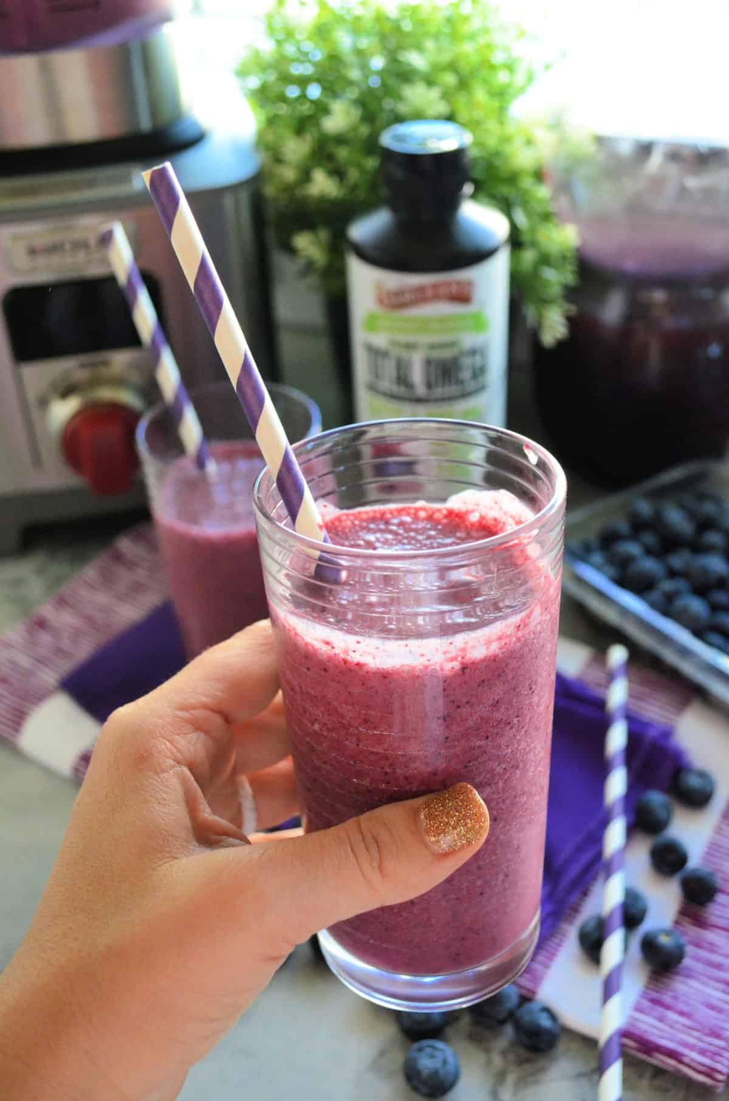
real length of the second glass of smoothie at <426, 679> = 165 millimetres
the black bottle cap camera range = 605 millimetres
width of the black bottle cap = 37 millimetres
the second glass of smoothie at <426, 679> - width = 77 millimetres
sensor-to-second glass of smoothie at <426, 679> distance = 435 millimetres
